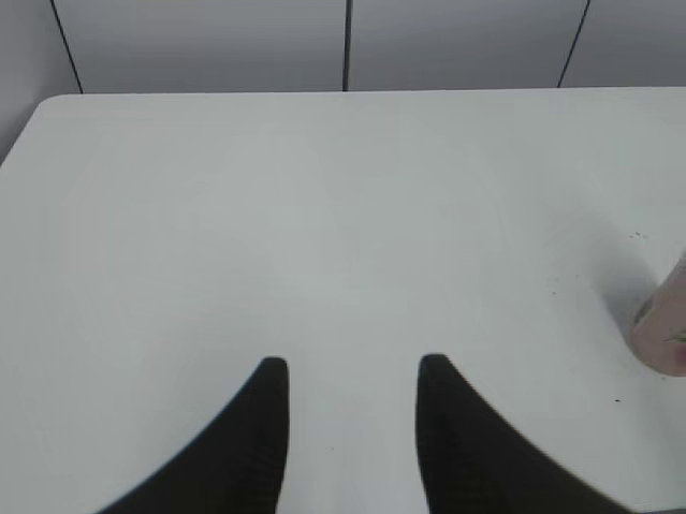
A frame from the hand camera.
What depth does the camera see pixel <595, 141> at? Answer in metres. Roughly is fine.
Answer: 0.52 m
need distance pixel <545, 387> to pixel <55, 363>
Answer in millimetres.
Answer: 311 mm
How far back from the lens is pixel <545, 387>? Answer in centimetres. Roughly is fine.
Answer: 33 cm
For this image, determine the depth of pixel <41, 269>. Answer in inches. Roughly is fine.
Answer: 16 in
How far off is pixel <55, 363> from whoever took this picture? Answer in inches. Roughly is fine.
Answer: 14 in
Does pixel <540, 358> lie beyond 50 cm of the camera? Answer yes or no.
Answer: No
